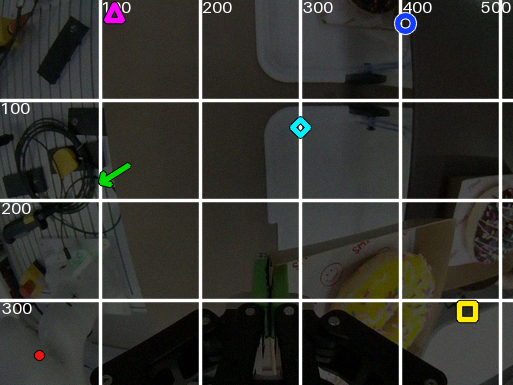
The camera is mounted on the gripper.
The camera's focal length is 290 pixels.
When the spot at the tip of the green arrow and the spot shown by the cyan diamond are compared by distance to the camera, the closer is the spot shown by the cyan diamond.
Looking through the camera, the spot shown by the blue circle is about 14.4 in away.
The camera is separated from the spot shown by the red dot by 13.6 in.
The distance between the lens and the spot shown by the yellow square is 27.1 in.
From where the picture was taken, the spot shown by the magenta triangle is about 13.6 in away.
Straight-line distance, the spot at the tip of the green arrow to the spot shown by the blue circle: 26.7 in.
